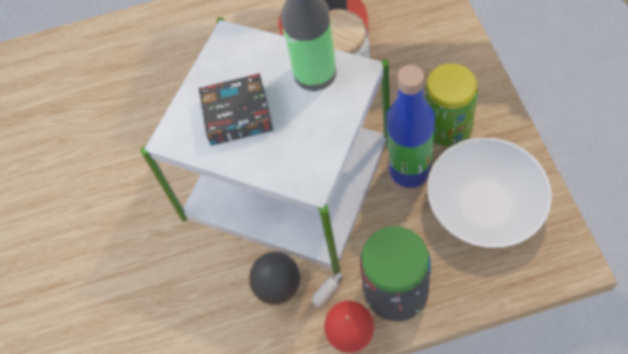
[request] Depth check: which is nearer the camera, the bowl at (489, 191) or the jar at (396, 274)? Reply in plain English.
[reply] The jar is closer.
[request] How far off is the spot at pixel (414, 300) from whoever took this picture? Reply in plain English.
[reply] The spot at pixel (414, 300) sits about 90.8 cm away.
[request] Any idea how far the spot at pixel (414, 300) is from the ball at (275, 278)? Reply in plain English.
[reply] It's about 17.3 cm.
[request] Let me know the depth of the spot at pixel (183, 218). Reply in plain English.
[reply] The spot at pixel (183, 218) sits about 105.5 cm away.
